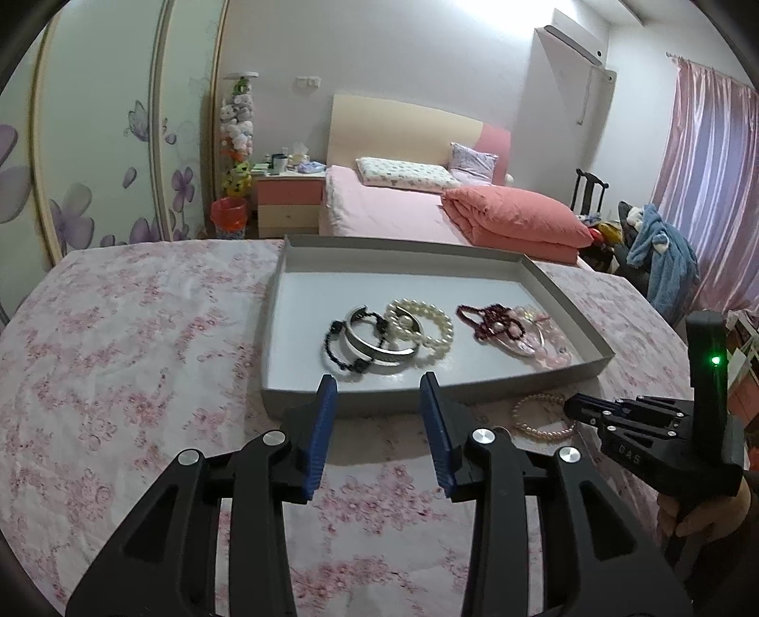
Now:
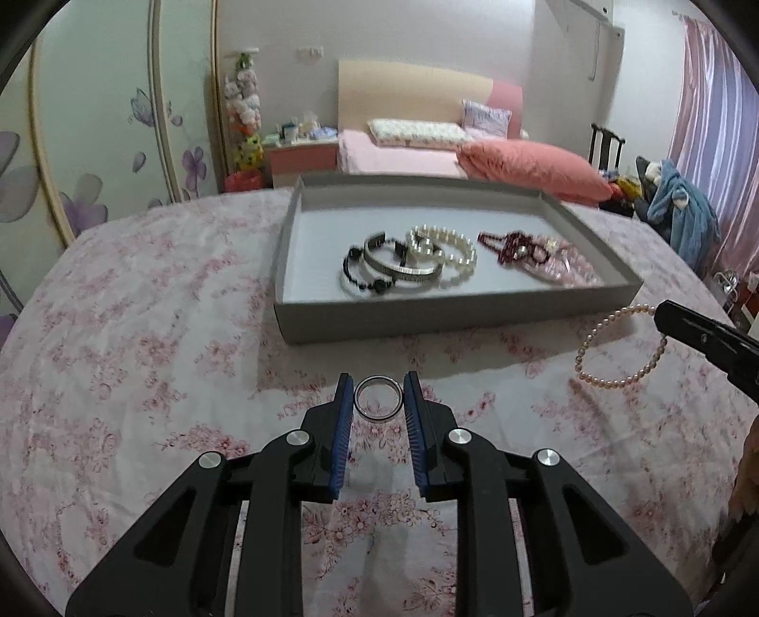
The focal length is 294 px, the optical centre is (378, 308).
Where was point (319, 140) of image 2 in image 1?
[307, 174]
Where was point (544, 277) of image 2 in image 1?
[518, 353]
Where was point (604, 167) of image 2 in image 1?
[586, 212]
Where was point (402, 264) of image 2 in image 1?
[381, 341]
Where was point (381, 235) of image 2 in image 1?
[362, 309]
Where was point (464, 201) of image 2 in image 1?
[446, 267]
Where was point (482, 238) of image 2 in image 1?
[460, 310]
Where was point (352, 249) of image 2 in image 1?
[334, 323]
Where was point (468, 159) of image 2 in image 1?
[452, 204]
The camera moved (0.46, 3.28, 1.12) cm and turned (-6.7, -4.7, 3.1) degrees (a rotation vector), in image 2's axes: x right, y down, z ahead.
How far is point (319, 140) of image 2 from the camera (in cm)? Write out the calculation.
Same point in image 1: (307, 174)
Lens distortion: too large to triangulate
Depth by eye ≈ 161.9 cm
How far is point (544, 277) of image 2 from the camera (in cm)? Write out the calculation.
Same point in image 1: (518, 353)
Lens distortion: too large to triangulate
Depth by eye ≈ 23.4 cm
